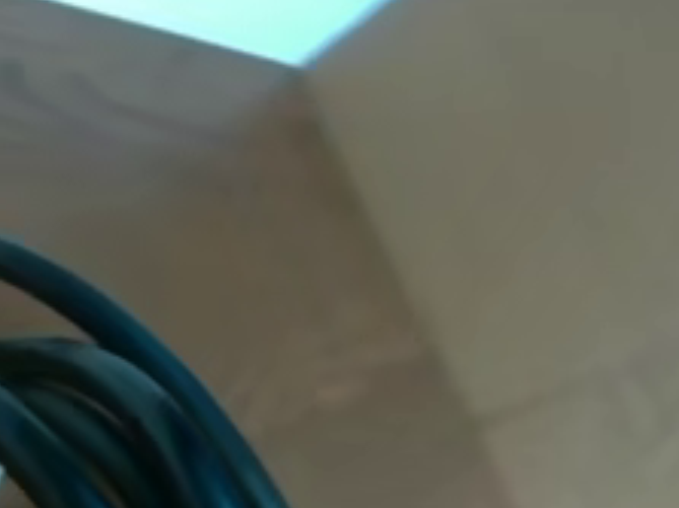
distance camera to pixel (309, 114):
1.067 meters
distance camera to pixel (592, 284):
0.942 meters
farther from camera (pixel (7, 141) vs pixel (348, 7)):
Pixel (348, 7)
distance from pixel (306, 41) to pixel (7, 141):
0.465 meters
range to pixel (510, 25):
0.961 meters
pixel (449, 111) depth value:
0.991 meters
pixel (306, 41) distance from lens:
1.018 meters
